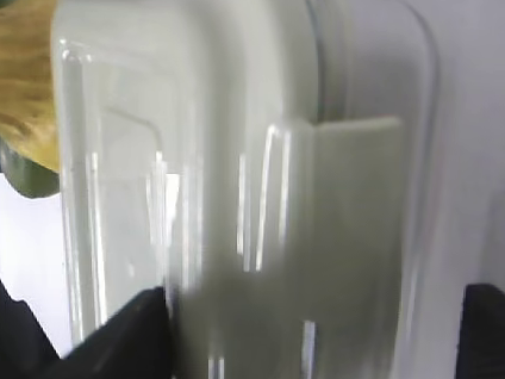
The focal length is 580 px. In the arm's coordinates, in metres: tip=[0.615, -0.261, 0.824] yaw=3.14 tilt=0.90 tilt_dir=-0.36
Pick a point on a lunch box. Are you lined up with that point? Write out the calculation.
Lunch box: at (235, 237)
Going straight down, the gripper lands at: (315, 326)
Error right in the image ~ 0.012 m, ignoring height (the point only appears left of the landing spot because of the viewpoint)
Error up in the image ~ 0.025 m
Image right, in the arm's axes = (cos(yaw), sin(yaw)) = (cos(3.14), sin(3.14)) = (-1.000, 0.002)
Image up, in the arm's axes = (-sin(yaw), cos(yaw)) = (-0.002, -1.000)
Move = error right * image right + error up * image up = 0.012 * (-1.000, 0.002) + 0.025 * (-0.002, -1.000) = (-0.012, -0.025) m
Target = tip + move = (0.615, -0.261) + (-0.012, -0.025) = (0.603, -0.286) m
Distance to move = sqrt((-0.012)**2 + (-0.025)**2) = 0.028 m
Lined up (within 0.02 m)? 0.028 >= 0.02, so no
